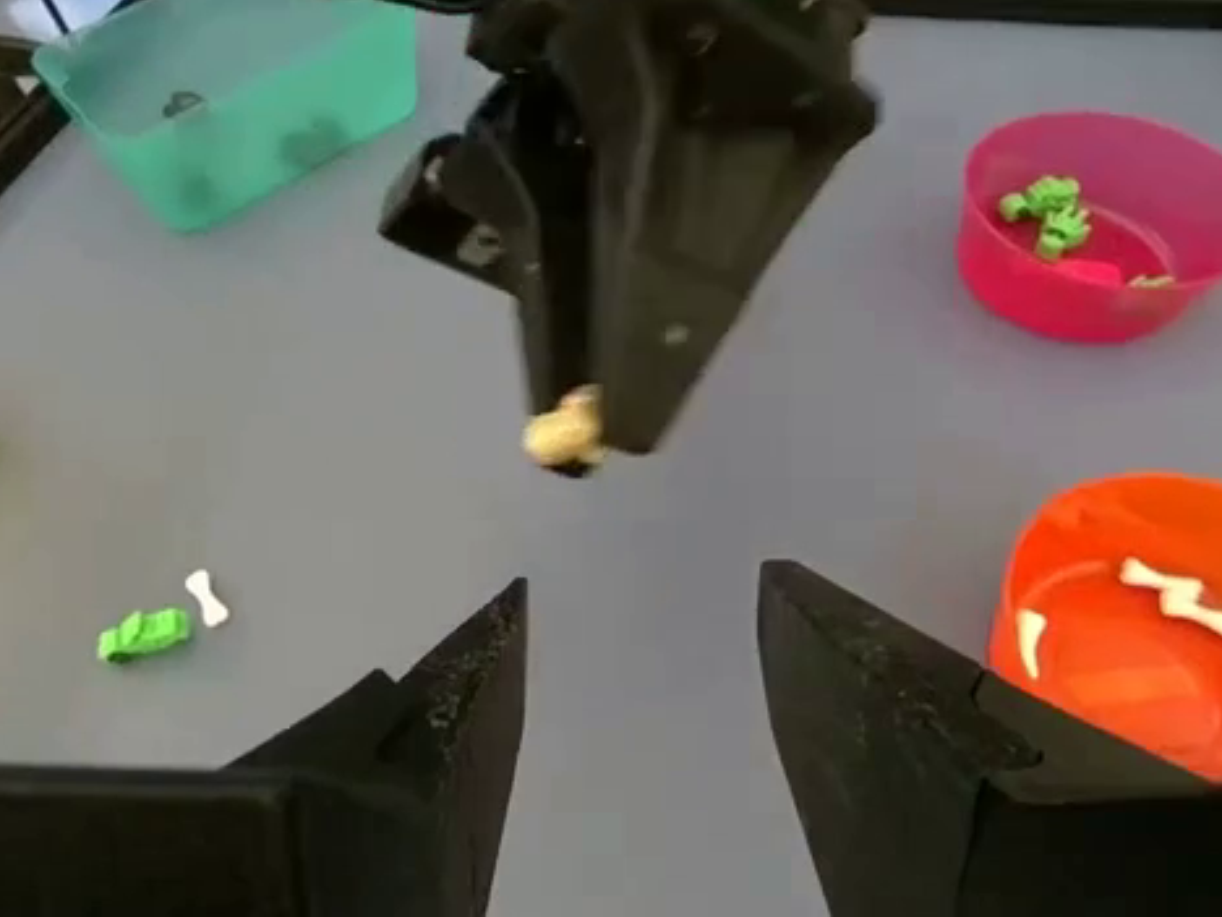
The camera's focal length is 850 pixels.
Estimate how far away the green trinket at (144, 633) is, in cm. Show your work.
True size ≈ 3.6 cm
Edges: (98, 645), (192, 622)
Size in pixels = √((192 − 98)² + (645 − 622)²) = 97 px
Depth = focal length × true size ÷ size in pixels = 850 × 3.6 ÷ 97 = 31.5 cm
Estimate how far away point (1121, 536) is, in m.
0.298
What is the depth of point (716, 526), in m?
0.335
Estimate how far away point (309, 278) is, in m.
0.439
